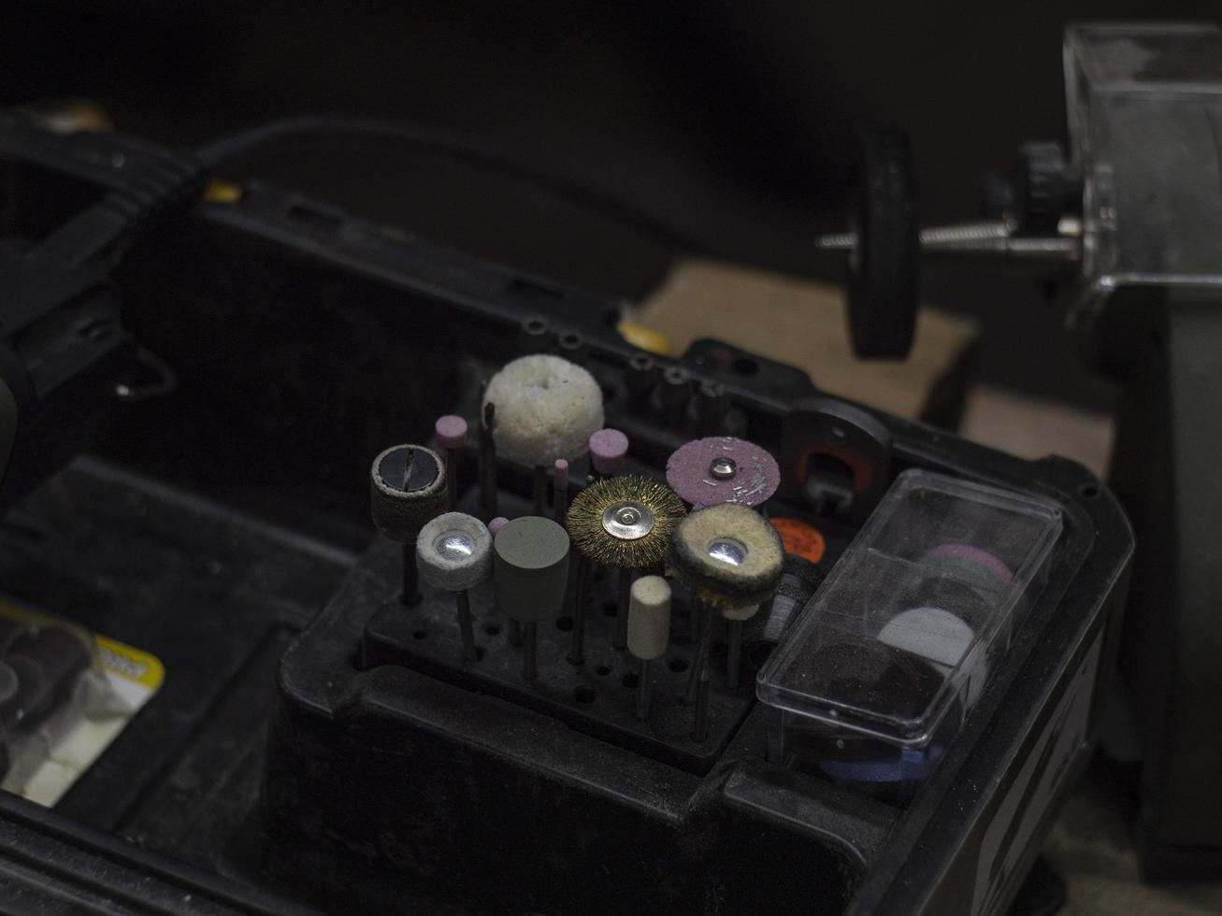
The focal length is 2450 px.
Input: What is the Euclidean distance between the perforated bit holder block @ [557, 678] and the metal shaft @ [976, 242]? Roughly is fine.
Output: 7 inches
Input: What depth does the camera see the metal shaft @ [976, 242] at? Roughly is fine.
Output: 25 inches
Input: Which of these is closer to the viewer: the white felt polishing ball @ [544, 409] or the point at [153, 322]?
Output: The white felt polishing ball @ [544, 409]
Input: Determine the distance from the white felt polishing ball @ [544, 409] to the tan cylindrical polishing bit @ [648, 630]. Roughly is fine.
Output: 3 inches
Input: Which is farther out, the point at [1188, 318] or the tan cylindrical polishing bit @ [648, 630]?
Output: The point at [1188, 318]
